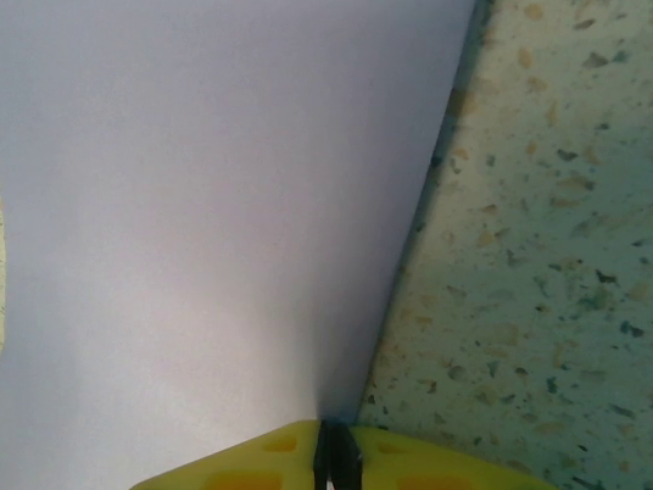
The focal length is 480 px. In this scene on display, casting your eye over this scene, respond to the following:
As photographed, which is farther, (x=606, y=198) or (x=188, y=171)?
(x=188, y=171)

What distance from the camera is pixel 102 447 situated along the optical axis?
0.396 feet

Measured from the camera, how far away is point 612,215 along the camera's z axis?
0.213 feet

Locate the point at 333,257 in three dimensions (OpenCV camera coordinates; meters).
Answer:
(0.001, 0.002, 0.084)

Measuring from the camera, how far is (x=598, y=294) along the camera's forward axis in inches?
2.65

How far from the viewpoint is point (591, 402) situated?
70 mm

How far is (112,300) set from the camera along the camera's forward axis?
0.358ft

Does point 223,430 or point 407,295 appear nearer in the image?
point 407,295

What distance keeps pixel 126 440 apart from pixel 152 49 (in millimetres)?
91

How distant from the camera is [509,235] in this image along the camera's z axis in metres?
0.071

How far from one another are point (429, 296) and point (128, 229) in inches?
2.60

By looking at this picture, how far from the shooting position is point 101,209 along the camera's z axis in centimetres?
10.5

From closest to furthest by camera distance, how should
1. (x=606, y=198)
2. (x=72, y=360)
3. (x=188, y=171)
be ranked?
(x=606, y=198) → (x=188, y=171) → (x=72, y=360)

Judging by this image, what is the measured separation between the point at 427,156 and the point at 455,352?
32mm

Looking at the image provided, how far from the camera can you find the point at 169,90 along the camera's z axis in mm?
92

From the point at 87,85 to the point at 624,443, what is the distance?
0.117 m

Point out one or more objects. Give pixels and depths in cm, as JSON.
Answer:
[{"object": "paper", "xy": [207, 202], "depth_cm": 9.4}]

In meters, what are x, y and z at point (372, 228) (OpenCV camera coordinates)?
(0.008, -0.003, 0.079)
